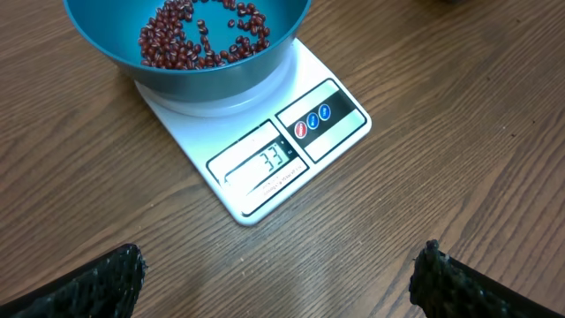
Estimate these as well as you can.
Self-check: in my camera frame, up or down to aim at the blue bowl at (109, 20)? Answer in JSON.
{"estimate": "up"}

Where does the blue bowl sit, left or right, with respect to the gripper? Answer in JSON.
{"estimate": "left"}

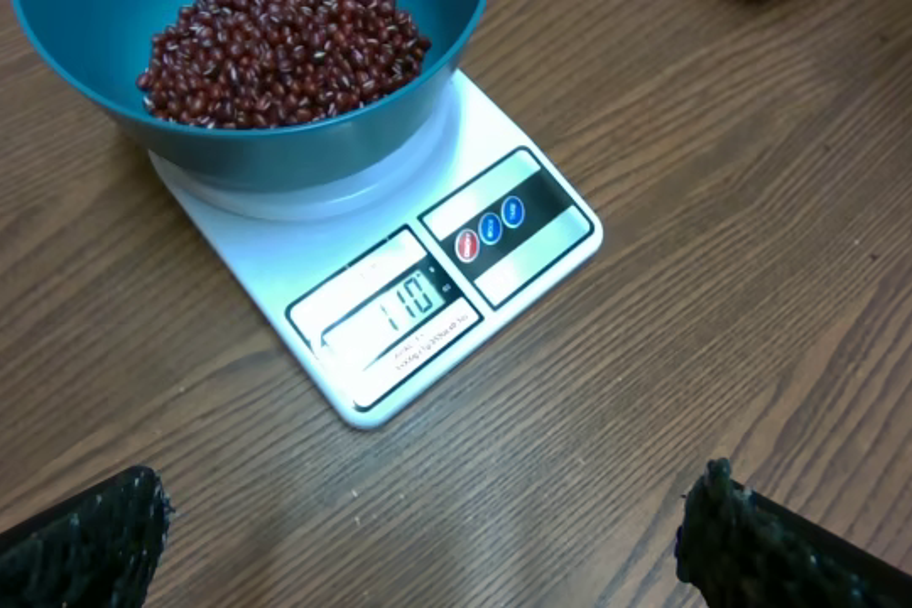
Self-check: in my camera frame, up or down to aim at the bowl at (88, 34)? Answer in JSON.
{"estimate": "up"}

Where does the bowl sit, left or right, with respect to the gripper? Answer in JSON.
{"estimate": "left"}

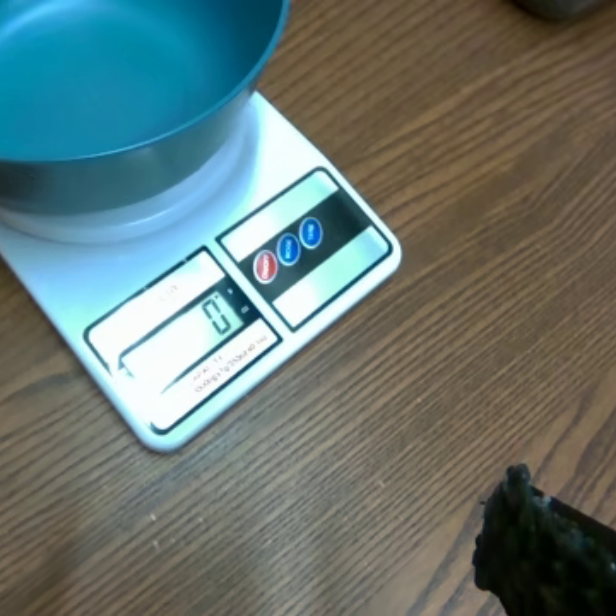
Where does the white plastic scale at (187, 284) sit, left or right, with respect to the gripper? Answer in JSON.
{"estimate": "left"}

